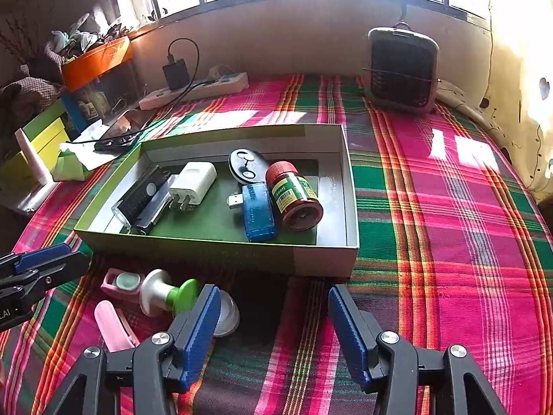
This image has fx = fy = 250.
> Rotating the image by a half turn, which half holds the pink clip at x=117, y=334, left or right?
right
> Measuring sideways from the pink clip, which edge of the frame, left or right, could a ruler reach in the shortest distance?
left
